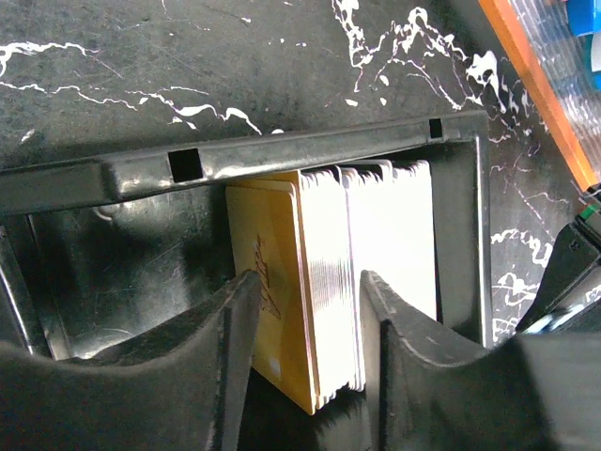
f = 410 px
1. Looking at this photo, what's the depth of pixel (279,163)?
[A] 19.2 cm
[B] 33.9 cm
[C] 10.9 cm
[C]
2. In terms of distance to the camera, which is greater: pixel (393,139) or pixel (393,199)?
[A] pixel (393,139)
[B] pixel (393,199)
[B]
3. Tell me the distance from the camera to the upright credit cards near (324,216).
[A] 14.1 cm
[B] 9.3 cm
[A]
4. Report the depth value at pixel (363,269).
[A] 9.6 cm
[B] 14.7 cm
[B]
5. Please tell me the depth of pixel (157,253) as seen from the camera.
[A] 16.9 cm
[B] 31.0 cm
[A]
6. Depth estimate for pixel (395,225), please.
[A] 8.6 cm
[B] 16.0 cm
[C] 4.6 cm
[B]
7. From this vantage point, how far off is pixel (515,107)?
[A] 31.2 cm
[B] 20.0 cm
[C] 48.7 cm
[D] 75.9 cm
[A]
